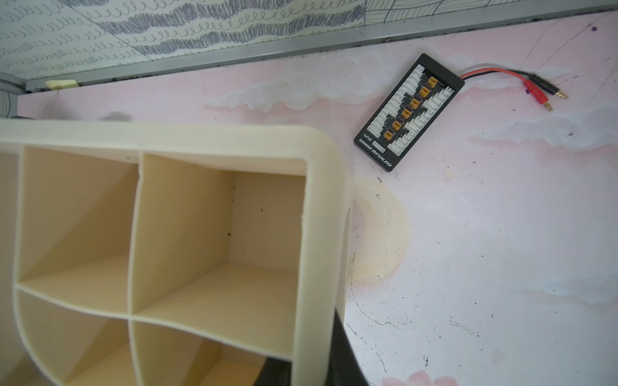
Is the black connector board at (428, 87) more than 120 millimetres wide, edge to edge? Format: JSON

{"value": false}

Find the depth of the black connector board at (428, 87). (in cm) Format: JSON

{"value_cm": 28.9}

